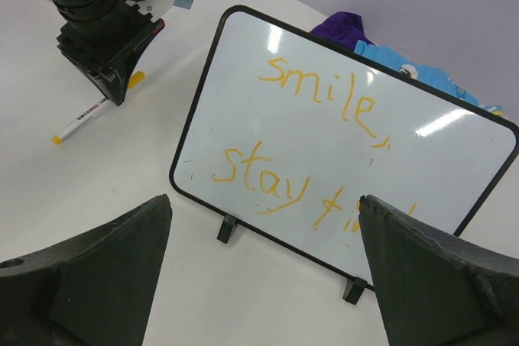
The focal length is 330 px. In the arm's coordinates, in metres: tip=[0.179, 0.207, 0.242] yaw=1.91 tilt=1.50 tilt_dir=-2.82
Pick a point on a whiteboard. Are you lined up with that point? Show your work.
Whiteboard: pixel (315, 131)
Going straight down, the gripper lands at: (218, 308)
Gap right in the image ≈ 0.073 m
Gap up in the image ≈ 0.141 m
Image right, in the arm's axes = (cos(yaw), sin(yaw)) = (cos(1.91), sin(1.91)) = (-0.333, 0.943)
Image up, in the arm's axes = (-sin(yaw), cos(yaw)) = (-0.943, -0.333)
Move = gap right · image right + gap up · image up = 0.073 · (-0.333, 0.943) + 0.141 · (-0.943, -0.333) = (-0.157, 0.022) m
Goal = tip + move = (0.179, 0.207) + (-0.157, 0.022) = (0.022, 0.229) m
Length of the move = √((-0.157)² + 0.022²) = 0.159 m
Lined up (within 0.02 m)? 0.159 ≥ 0.02, so no
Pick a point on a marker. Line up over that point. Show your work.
Marker: pixel (94, 112)
Going straight down, the gripper lands at: (218, 308)
Gap right in the image ≈ -0.182 m
Gap up in the image ≈ 0.231 m
Image right, in the arm's axes = (cos(yaw), sin(yaw)) = (cos(1.91), sin(1.91)) = (-0.333, 0.943)
Image up, in the arm's axes = (-sin(yaw), cos(yaw)) = (-0.943, -0.333)
Move = gap right · image right + gap up · image up = -0.182 · (-0.333, 0.943) + 0.231 · (-0.943, -0.333) = (-0.157, -0.249) m
Goal = tip + move = (0.179, 0.207) + (-0.157, -0.249) = (0.022, -0.042) m
Length of the move = √((-0.157)² + (-0.249)²) = 0.294 m
Lined up before moving (within 0.02 m)? 0.294 ≥ 0.02, so no
